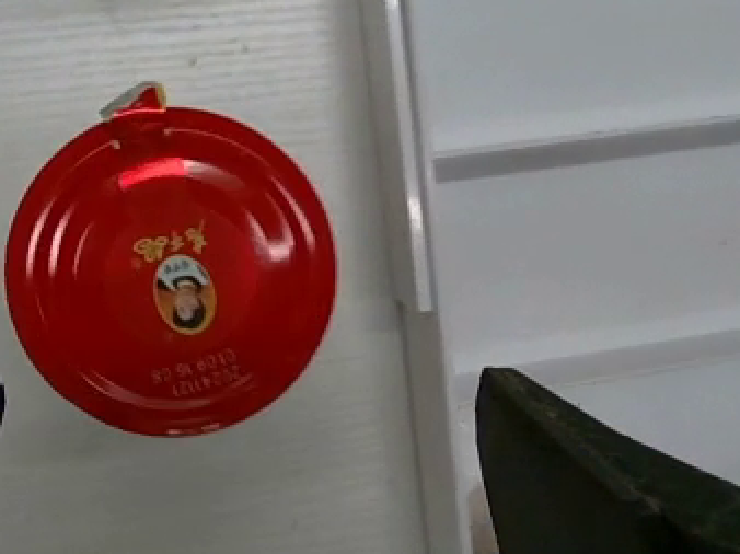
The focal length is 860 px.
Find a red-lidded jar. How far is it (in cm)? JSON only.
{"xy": [171, 241], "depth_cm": 16.7}
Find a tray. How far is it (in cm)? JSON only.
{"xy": [646, 71], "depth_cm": 30.9}
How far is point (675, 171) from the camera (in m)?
0.32
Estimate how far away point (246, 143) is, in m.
0.17
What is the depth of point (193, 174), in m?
0.17
